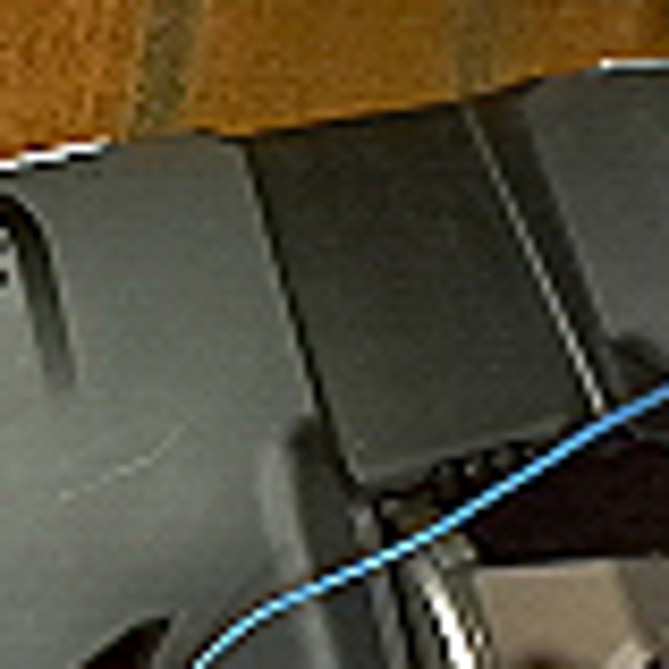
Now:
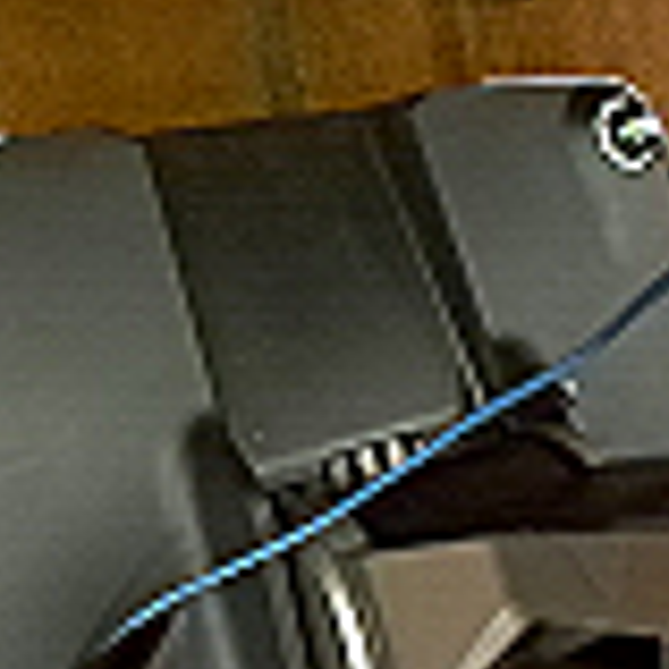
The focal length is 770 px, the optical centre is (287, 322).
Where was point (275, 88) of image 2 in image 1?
[464, 80]
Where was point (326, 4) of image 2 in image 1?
[540, 10]
